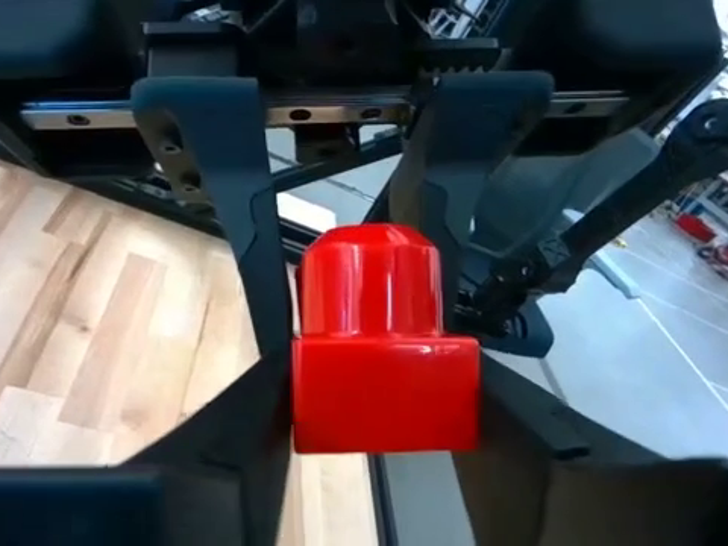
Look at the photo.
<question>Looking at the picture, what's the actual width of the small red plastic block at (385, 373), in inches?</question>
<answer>Approx. 1.2 inches.</answer>
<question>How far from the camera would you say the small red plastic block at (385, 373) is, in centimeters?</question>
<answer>Approx. 8.3 centimeters.</answer>
